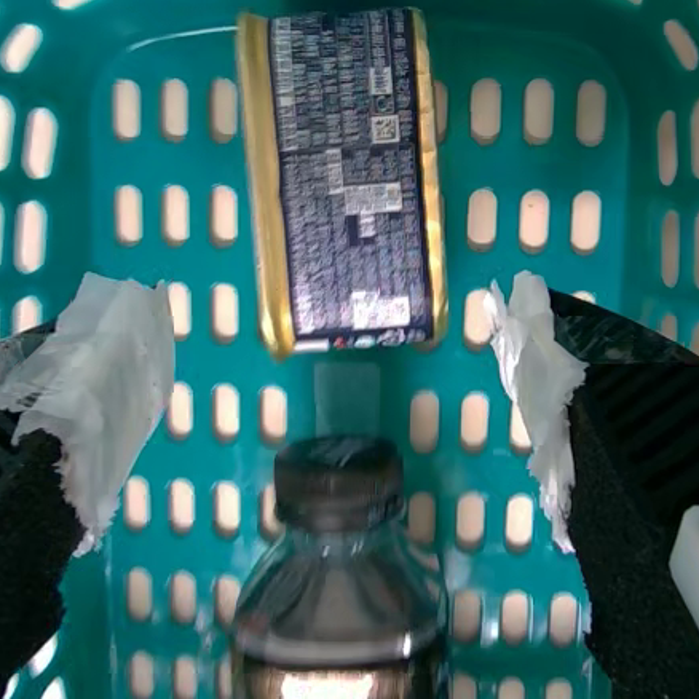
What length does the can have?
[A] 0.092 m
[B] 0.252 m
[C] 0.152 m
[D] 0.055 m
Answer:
A
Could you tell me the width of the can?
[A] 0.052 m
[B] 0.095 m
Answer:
A
